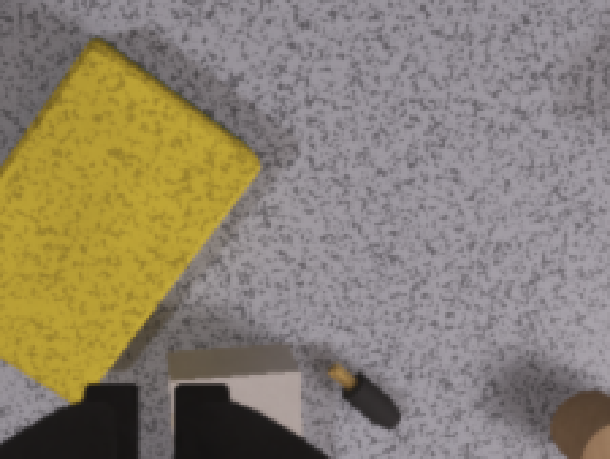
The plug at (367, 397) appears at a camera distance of 13.5 in.
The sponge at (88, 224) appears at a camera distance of 11.4 in.
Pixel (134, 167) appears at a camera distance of 11.3 in.
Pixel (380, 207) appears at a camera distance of 13.3 in.
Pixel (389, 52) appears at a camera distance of 12.7 in.
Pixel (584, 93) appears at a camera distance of 13.3 in.
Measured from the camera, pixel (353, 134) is 12.9 in away.
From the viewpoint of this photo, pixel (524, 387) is 14.5 in away.
